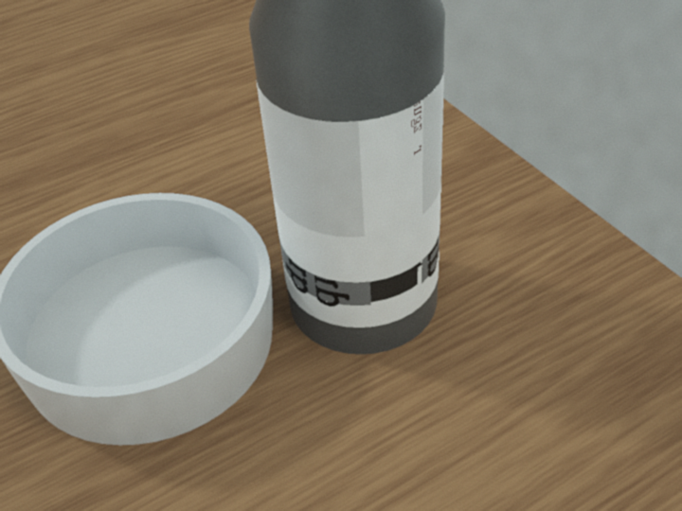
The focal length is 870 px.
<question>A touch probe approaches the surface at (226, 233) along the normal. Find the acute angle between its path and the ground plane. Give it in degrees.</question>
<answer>5</answer>
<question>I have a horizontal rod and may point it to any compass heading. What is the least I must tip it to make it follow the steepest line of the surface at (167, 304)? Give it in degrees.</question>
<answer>0</answer>
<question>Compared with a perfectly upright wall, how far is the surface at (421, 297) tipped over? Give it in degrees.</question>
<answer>0</answer>
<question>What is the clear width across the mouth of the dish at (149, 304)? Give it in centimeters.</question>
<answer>9.1</answer>
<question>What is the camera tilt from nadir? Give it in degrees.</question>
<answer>46</answer>
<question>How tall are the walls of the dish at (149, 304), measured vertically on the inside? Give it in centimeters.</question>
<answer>2.3</answer>
